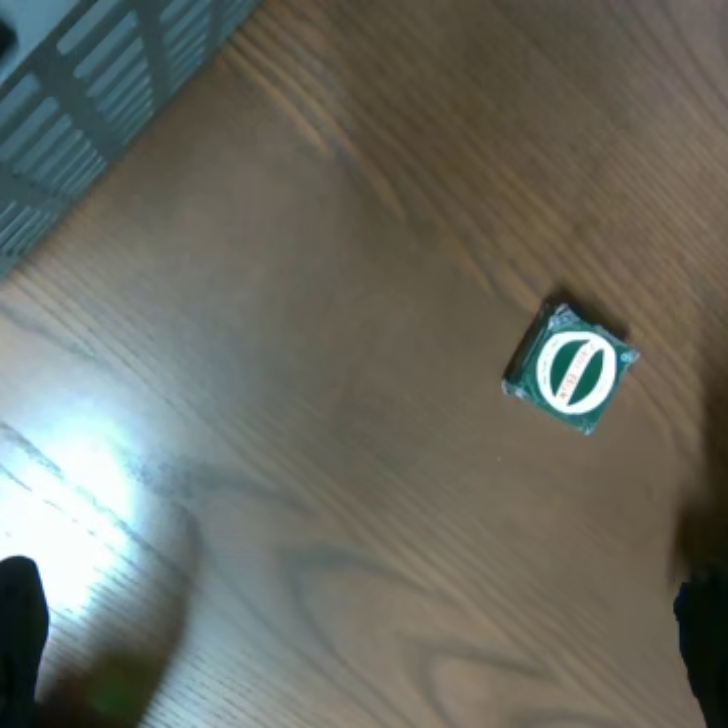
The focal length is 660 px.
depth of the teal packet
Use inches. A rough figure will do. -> 16
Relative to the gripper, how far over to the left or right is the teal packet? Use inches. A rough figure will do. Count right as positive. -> 5
